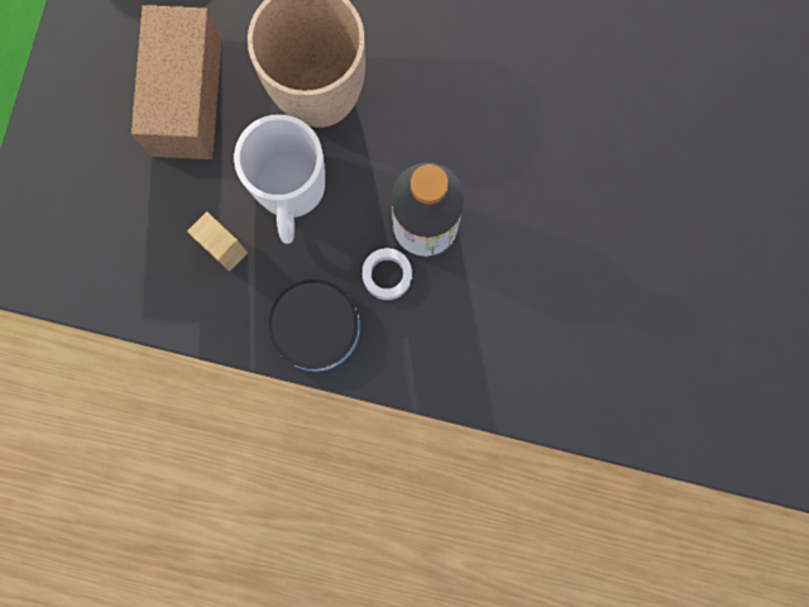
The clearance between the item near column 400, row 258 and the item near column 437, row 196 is 0.006 m.
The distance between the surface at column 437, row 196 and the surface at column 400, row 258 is 0.163 m.
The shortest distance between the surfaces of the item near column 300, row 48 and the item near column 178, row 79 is 0.055 m.
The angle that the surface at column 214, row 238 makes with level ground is 0 degrees.
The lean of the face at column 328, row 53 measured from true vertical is 14 degrees.
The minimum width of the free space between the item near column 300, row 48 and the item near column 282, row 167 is 0.005 m.
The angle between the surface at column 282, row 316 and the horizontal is 0 degrees.
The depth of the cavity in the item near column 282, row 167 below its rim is 0.090 m.
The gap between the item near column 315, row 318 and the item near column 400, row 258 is 0.019 m.
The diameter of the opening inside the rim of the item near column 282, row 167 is 0.070 m.
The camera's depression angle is 83 degrees.
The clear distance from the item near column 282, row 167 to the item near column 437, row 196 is 0.070 m.
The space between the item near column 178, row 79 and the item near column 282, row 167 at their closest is 0.042 m.
